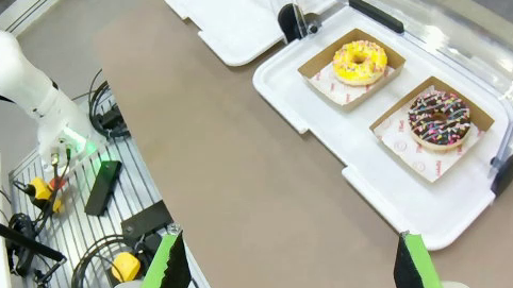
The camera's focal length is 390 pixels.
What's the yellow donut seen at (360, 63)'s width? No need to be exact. approx. 91 mm
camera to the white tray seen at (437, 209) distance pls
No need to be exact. approx. 478 mm
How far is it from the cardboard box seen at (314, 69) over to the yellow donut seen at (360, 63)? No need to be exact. approx. 83 mm
